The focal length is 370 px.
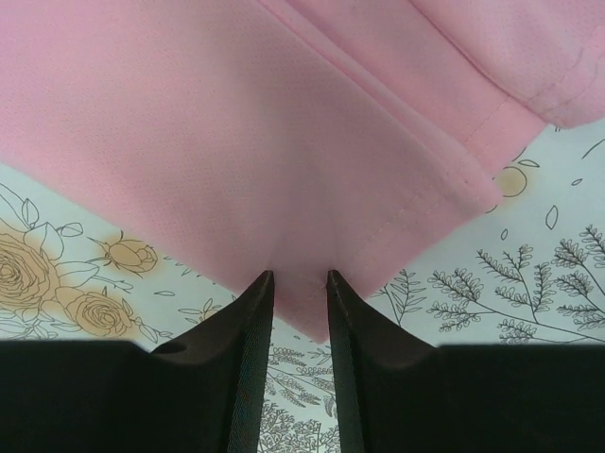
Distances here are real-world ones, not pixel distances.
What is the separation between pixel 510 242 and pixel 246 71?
116mm

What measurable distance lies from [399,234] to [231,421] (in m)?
0.094

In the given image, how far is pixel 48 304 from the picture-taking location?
16.4 cm

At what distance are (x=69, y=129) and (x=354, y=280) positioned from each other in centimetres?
11.6

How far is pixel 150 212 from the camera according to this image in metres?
0.137

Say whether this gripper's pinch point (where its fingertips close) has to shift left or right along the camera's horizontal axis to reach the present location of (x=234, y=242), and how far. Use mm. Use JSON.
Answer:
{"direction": "left", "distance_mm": 25}

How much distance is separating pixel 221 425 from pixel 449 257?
11.4 cm

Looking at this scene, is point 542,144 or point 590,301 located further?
point 590,301

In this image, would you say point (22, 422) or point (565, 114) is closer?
point (22, 422)

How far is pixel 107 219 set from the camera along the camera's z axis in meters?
0.139

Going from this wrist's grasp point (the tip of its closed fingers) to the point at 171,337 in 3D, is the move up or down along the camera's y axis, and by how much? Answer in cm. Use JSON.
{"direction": "down", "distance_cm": 3.0}

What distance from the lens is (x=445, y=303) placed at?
0.158 metres

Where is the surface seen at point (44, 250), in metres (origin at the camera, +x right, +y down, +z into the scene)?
(-0.105, 0.008, 0.149)

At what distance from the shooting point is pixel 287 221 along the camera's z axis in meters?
0.138

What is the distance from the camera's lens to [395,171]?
12.7 cm

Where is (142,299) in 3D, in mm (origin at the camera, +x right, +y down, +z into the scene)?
(-70, 30, 161)

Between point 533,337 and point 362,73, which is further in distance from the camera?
point 533,337

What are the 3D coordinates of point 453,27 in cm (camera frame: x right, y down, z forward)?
(4.3, -5.8, 10.4)

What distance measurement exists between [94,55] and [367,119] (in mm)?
87

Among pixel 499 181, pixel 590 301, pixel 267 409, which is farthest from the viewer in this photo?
pixel 267 409

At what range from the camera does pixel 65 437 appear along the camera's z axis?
0.029 meters

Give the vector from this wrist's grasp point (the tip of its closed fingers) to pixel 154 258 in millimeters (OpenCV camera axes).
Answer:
(-59, -8, 1)

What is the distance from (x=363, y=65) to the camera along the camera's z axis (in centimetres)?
11.3

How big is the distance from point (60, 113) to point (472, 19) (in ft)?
0.426

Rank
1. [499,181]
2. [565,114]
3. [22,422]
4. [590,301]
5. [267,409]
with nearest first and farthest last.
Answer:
[22,422], [565,114], [499,181], [590,301], [267,409]

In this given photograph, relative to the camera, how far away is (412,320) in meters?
0.164

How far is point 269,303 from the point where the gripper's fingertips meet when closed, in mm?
28
